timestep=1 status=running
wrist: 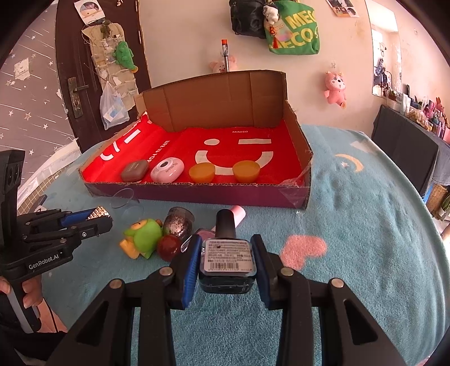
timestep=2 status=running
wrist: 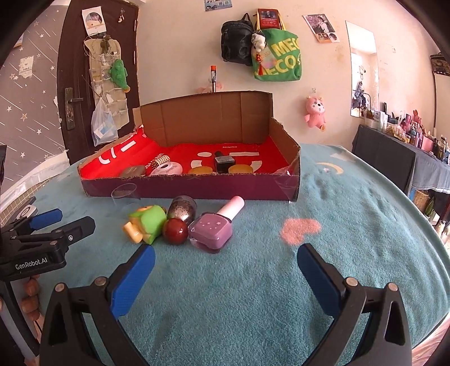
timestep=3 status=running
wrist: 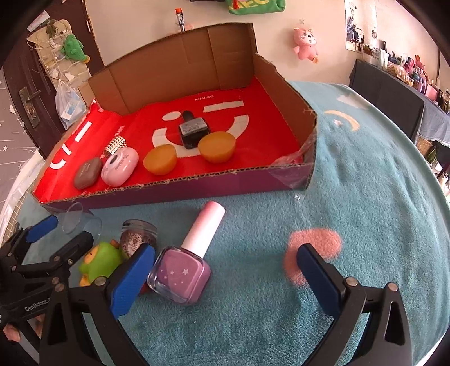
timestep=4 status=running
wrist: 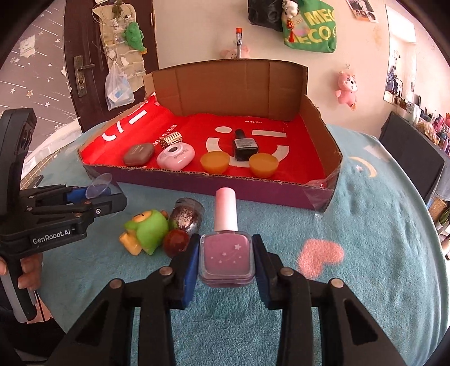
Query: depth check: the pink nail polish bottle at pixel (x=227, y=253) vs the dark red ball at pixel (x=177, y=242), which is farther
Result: the dark red ball
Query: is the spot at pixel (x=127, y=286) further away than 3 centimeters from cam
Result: yep
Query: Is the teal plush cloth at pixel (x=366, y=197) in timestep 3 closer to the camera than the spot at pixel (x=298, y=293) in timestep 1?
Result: nope
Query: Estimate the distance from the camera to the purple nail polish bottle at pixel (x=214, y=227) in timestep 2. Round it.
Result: 16 centimeters
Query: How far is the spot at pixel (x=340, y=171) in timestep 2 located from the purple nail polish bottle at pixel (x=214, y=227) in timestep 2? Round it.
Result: 29 centimeters
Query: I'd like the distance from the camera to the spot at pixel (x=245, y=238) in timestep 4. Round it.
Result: 11 centimeters
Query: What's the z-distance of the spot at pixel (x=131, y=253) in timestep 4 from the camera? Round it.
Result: 13 centimeters
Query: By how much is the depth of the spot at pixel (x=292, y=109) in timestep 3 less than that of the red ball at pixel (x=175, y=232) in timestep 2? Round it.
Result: 4 centimeters
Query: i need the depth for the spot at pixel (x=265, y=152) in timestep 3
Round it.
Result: 16 centimeters
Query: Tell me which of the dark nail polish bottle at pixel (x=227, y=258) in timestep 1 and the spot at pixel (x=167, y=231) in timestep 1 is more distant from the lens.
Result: the spot at pixel (x=167, y=231) in timestep 1
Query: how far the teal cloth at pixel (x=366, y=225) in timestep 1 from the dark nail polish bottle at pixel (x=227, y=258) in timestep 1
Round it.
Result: 17 centimeters
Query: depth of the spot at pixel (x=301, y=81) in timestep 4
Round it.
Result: 27 centimeters
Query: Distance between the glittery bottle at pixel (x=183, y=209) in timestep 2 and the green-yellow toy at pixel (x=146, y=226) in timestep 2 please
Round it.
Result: 4 centimeters
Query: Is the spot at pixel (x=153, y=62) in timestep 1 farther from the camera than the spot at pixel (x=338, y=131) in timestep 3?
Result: yep
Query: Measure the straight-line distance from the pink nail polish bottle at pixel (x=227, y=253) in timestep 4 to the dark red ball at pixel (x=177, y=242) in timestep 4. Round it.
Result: 5 centimeters
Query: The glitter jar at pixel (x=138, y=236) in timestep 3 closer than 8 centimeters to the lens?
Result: nope
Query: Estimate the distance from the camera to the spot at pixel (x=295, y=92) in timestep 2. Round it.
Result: 100 centimeters
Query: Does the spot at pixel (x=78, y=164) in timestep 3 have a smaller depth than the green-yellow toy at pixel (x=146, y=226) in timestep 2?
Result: nope
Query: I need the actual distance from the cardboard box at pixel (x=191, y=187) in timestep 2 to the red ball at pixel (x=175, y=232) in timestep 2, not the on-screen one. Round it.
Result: 7 centimeters
